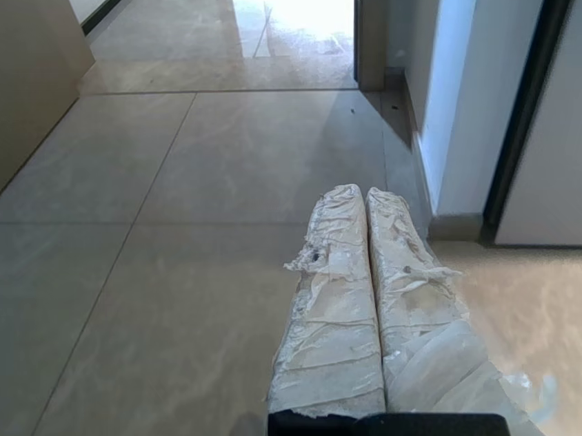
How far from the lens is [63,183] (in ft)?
4.063

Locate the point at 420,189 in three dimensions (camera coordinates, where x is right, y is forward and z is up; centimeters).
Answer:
(31.3, 105.7, 6.9)

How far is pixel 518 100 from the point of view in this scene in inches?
28.18

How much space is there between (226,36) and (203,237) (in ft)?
3.651

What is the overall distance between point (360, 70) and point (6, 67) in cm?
99.3

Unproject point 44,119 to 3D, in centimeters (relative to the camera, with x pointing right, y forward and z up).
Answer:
(-73.4, 139.3, 29.4)

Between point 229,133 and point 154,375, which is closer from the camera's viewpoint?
point 154,375

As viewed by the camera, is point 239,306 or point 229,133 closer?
point 239,306

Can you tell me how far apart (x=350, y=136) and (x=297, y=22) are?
0.860 metres

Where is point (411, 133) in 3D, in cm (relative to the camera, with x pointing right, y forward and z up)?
(33.3, 121.8, 23.2)

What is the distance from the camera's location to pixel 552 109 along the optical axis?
0.679 meters

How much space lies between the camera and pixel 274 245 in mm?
1002

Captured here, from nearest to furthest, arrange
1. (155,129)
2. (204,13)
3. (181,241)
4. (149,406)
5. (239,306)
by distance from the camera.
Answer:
(149,406), (239,306), (181,241), (155,129), (204,13)

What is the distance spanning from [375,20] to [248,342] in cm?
98.2

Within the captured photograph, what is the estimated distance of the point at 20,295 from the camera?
0.974 meters

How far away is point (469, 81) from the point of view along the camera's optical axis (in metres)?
0.711

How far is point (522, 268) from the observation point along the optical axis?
0.887m

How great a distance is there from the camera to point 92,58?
5.730ft

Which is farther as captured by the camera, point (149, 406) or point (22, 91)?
point (22, 91)

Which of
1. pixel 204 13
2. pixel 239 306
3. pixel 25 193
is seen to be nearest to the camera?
pixel 239 306

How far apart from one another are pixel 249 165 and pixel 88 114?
0.631 m

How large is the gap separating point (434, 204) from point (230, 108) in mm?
772

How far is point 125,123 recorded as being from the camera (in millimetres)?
1427
